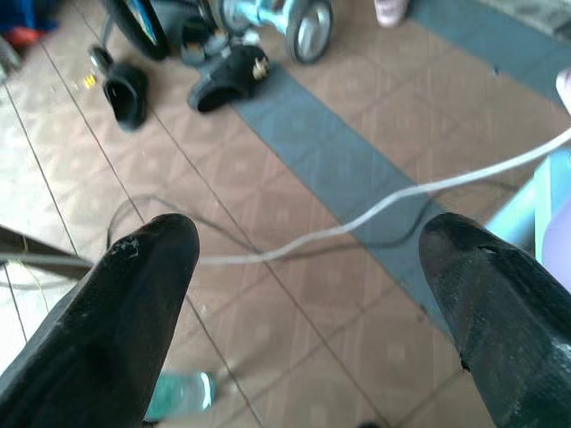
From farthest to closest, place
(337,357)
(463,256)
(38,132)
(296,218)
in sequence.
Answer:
(38,132) > (296,218) > (337,357) > (463,256)

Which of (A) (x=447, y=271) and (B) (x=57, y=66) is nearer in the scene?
(A) (x=447, y=271)

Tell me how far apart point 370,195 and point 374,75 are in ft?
1.146

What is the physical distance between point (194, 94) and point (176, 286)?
0.995 m

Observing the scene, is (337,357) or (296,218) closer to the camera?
(337,357)

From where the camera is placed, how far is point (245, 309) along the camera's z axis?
2.690 ft

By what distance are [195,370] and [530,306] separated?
831 millimetres

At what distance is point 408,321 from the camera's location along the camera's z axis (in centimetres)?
73.6

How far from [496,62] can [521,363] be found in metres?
1.066

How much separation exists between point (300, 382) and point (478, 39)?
3.123 ft

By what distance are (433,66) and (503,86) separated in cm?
17.4

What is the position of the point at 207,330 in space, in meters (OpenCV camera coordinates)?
(-0.176, 0.262, 0.820)

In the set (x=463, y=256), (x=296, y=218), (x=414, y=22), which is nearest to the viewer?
(x=463, y=256)

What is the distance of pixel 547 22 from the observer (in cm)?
92.6

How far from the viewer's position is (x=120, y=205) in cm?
99.6

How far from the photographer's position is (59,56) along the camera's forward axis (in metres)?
1.286

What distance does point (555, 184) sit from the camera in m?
0.463

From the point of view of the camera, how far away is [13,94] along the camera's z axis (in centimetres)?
126.4

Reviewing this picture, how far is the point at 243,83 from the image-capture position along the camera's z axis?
0.989 m

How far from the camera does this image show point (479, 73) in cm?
91.2

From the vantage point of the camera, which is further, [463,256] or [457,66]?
[457,66]

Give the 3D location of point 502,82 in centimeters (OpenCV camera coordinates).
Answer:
(53.4, -32.5, 89.4)

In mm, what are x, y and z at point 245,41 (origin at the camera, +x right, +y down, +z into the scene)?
(-122, -524, 1114)
